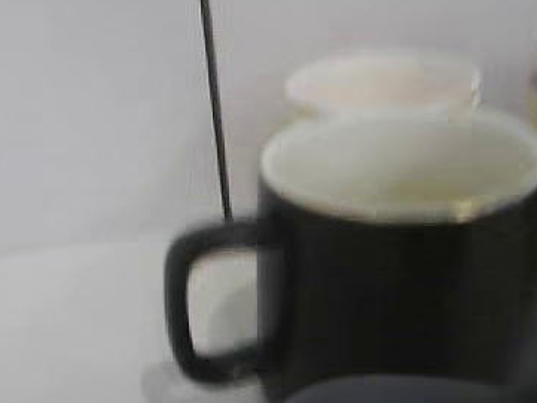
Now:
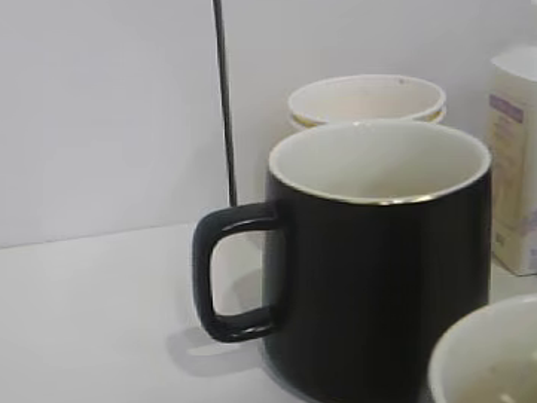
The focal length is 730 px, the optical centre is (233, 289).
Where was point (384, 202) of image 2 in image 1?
[409, 220]
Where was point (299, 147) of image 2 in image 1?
[299, 149]
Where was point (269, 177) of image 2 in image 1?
[262, 186]
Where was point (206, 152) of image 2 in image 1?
[193, 145]
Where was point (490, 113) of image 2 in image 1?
[533, 97]
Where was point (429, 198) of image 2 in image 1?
[469, 209]
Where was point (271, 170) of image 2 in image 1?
[264, 176]
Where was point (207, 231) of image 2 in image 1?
[182, 250]
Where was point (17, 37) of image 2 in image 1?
out of view
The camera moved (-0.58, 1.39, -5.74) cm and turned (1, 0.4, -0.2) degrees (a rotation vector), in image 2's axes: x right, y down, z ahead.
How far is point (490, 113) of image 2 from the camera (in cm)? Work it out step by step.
Match in image 1: (533, 97)
Lens distortion: small
With the camera's turn undone = (533, 97) rotated by (-1, -0.4, 0.2) degrees = (526, 112)
Parallax in x = 526 - 490 = 36 px
Pixels from centre = 526 - 233 = 293 px
Depth = (focal length · move right - pixels from centre · move ahead) / parallax = (730 · (-0.58) - 293 · (-5.74)) / 36 = (-423.4 - (-1681.82)) / 36 = 1258.42 / 36 = 35.0 cm
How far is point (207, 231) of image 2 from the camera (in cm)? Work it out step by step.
Match in image 1: (182, 250)
Lens distortion: small
With the camera's turn undone = (182, 250) rotated by (-1, -0.4, 0.2) degrees = (177, 263)
Parallax in y = 263 - 231 = 32 px
Pixels from centre = 263 - 289 = -26 px
Depth = (focal length · move down - pixels from centre · move ahead) / parallax = (730 · 1.39 - (-26) · (-5.74)) / 32 = (1014.7 - 149.24) / 32 = 865.46 / 32 = 27.0 cm
